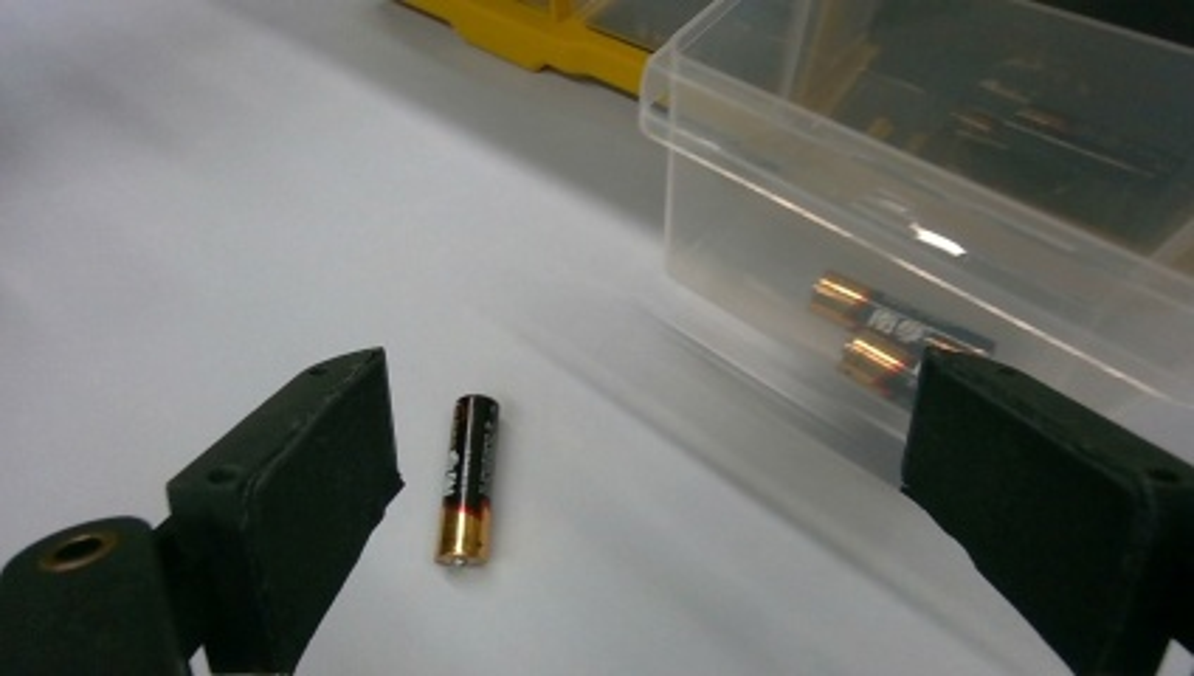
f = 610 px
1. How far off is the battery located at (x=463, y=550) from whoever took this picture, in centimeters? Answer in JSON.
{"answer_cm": 16.8}
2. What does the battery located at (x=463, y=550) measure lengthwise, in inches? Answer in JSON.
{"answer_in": 2.0}
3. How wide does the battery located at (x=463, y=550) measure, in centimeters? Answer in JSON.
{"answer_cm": 1.3}
